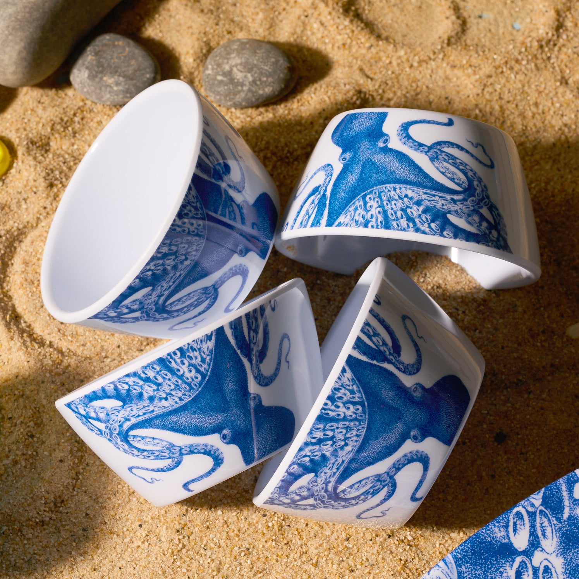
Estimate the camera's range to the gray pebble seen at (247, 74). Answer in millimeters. Approximately 269mm.
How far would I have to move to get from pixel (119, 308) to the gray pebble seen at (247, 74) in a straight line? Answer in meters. It's about 0.098m.
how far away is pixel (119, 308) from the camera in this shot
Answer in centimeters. I'd estimate 21.9cm.
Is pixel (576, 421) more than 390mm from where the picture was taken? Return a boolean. false
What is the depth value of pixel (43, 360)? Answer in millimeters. Around 264mm.
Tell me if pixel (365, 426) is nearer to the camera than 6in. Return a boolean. false
